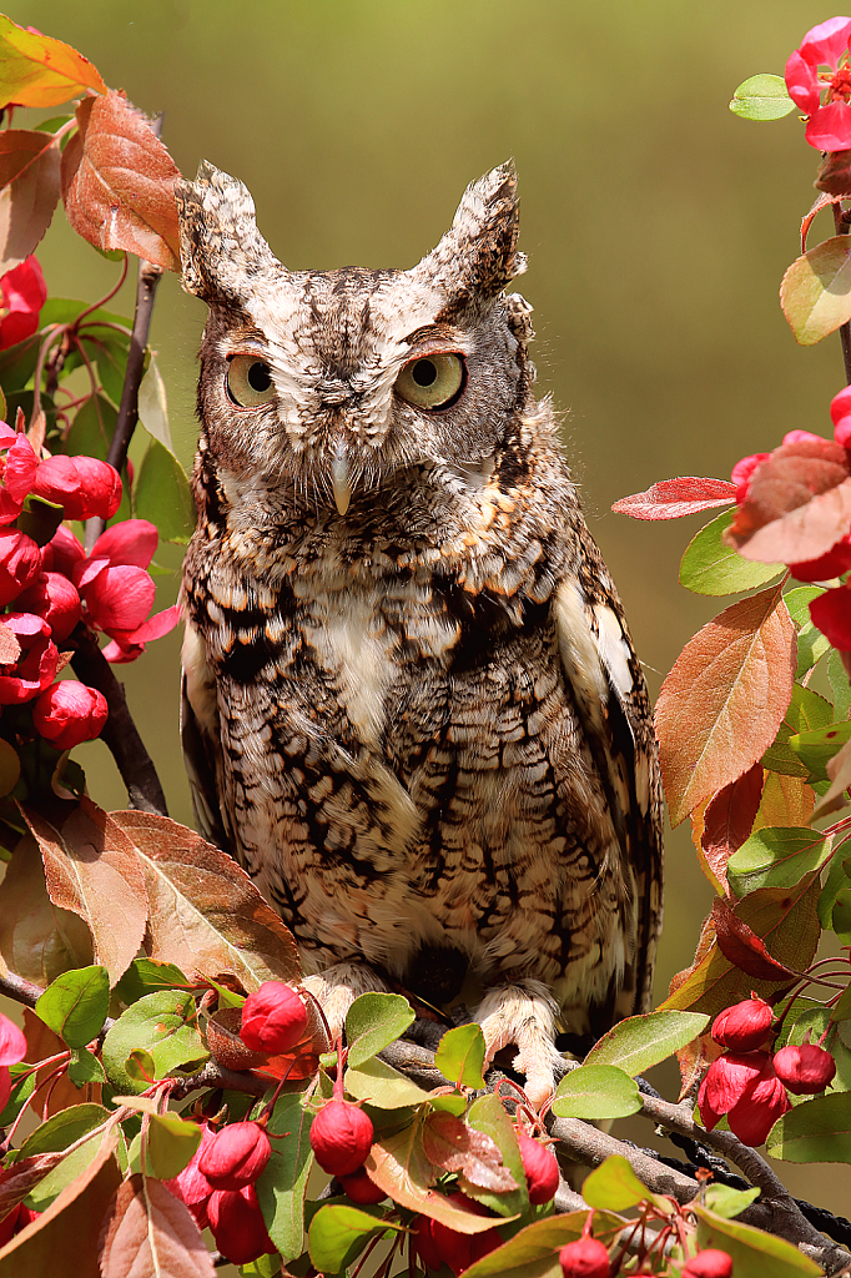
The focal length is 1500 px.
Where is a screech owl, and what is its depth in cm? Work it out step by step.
Position in the image: (414, 637)
Endpoints: (216, 170), (535, 1097)
Span in the image = √((535 − 216)² + (1097 − 170)²) = 980 px
Physical span ≈ 22.5 cm
Depth = focal length × physical span / span in the image = 1500 × 22.5 / 980 = 34.4 cm
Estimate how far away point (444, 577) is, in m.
0.335
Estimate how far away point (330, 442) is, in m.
0.319
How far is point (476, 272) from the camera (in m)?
0.340
